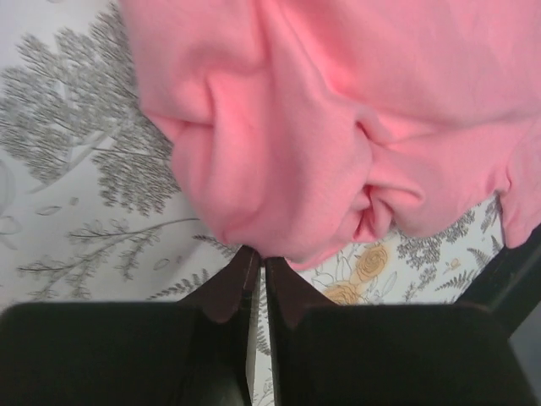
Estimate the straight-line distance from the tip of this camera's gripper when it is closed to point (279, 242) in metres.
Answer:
0.02

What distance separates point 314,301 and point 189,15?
0.11m

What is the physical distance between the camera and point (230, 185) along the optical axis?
0.460ft

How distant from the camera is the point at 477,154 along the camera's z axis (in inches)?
8.99

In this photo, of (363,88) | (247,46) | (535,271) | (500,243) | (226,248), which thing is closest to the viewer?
(247,46)

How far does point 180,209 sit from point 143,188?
2.1 centimetres

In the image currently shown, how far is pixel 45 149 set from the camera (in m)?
0.14

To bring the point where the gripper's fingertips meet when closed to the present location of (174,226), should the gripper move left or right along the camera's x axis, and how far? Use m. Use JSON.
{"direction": "left", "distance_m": 0.045}

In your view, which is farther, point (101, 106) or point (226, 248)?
point (226, 248)

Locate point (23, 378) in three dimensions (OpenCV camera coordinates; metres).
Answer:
(-0.022, 0.015, 0.029)

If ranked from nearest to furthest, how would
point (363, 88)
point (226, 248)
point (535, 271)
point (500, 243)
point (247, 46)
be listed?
point (247, 46) → point (363, 88) → point (226, 248) → point (500, 243) → point (535, 271)

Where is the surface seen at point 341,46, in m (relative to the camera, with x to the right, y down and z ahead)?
(0.033, -0.069, 0.142)

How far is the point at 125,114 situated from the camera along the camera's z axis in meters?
0.15

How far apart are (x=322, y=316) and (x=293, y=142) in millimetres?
102

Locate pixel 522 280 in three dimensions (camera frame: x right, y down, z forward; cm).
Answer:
(26.0, 7.4, 32.8)

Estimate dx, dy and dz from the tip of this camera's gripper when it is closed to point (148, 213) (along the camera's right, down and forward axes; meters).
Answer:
(-0.056, -0.014, 0.016)

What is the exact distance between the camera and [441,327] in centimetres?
3.2

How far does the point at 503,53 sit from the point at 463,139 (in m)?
0.06

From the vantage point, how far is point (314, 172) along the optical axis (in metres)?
0.13

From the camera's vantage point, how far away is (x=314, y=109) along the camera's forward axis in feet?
0.42

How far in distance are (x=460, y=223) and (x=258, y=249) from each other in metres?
0.20

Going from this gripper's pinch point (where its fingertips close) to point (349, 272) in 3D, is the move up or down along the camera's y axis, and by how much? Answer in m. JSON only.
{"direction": "down", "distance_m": 0.029}

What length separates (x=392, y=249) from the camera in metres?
0.24

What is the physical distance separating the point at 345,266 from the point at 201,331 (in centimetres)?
19.8

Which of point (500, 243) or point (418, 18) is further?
point (500, 243)

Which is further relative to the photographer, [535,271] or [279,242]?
[535,271]

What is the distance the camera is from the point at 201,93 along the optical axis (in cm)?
13.3
